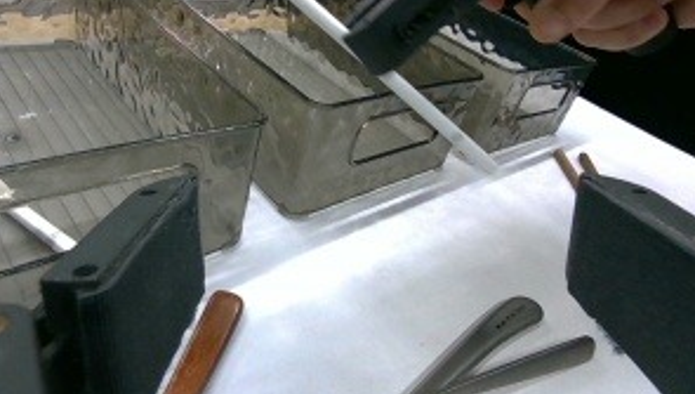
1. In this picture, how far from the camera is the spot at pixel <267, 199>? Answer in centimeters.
From where the picture was taken, the spot at pixel <267, 199> is about 30.6 cm away.
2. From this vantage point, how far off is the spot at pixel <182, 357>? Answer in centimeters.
The depth of the spot at pixel <182, 357> is 20.8 cm.
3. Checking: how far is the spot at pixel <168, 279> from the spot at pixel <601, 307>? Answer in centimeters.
The distance separating the spot at pixel <168, 279> and the spot at pixel <601, 307> is roughly 7.6 cm.
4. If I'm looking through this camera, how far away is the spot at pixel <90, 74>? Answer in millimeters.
The camera is separated from the spot at pixel <90, 74> by 365 mm.
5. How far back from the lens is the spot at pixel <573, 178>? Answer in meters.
In this image, the depth of the spot at pixel <573, 178> is roughly 0.423 m.
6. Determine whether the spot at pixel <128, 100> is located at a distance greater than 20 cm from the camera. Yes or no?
yes
